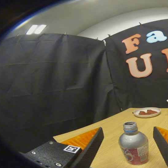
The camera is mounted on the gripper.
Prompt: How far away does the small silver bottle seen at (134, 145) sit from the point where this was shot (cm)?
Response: Estimated at 16.8cm.

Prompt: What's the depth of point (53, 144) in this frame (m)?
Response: Its depth is about 0.082m.

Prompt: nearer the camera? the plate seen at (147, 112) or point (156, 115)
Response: It looks like point (156, 115) is nearer.

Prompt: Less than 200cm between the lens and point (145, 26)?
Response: Yes.

